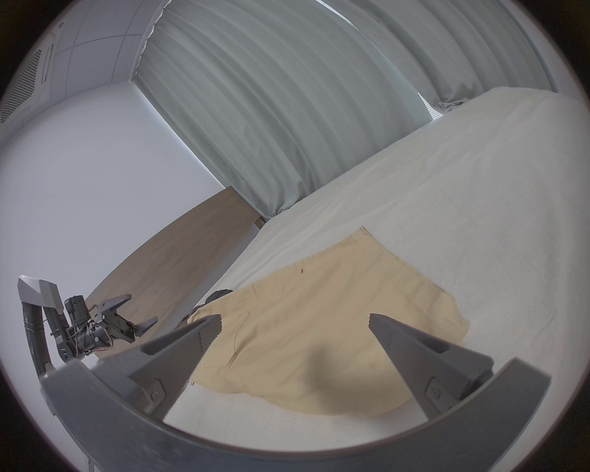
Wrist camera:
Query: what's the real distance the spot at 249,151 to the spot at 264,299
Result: Approx. 1143 millimetres
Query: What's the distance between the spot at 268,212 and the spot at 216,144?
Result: Approx. 732 millimetres
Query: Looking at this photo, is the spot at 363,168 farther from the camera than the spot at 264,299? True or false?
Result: True
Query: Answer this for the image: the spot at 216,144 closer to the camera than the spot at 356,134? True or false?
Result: False
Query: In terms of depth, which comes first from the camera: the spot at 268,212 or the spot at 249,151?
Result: The spot at 249,151
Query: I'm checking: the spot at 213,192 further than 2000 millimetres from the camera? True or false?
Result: False
